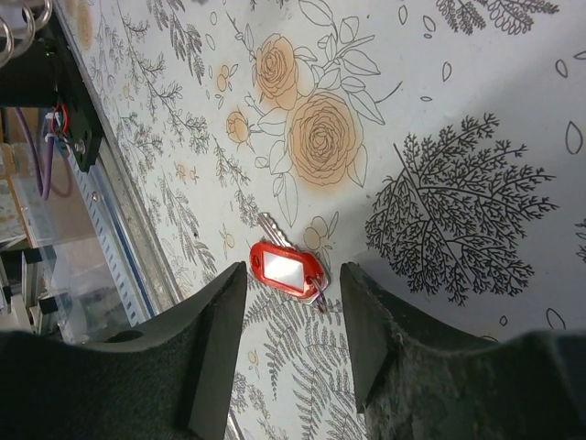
| the surface at 559,422 to the surface at 425,271 dist (inches) | 3.9 |
| the surface at 425,271 camera range (inches) | 5.0 |
| viewer distance to the surface at 559,422 (inches) | 1.2 |
| the surface at 339,379 depth (inches) | 6.7 |
| the surface at 271,53 camera depth (inches) | 6.3 |
| the surface at 149,54 distance from lens (inches) | 9.4 |
